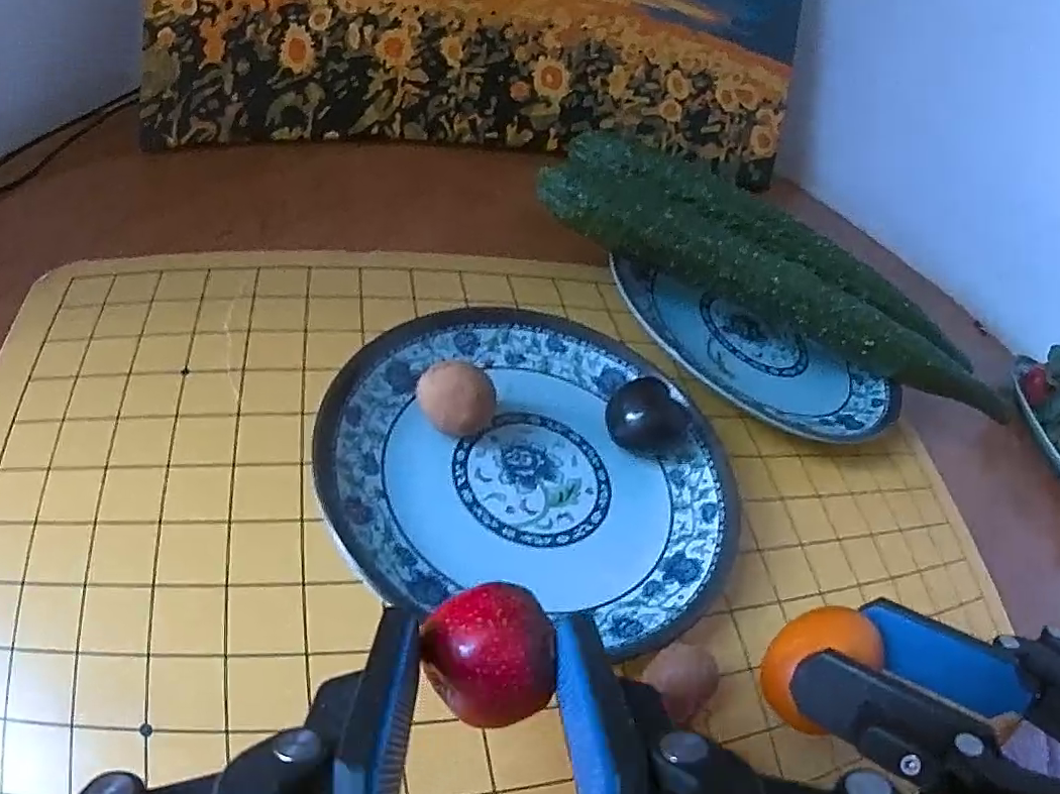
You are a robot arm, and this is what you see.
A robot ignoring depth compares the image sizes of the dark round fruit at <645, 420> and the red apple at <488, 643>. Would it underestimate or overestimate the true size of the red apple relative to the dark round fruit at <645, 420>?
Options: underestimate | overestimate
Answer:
overestimate
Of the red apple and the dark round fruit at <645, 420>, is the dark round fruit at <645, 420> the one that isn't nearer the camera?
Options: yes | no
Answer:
yes
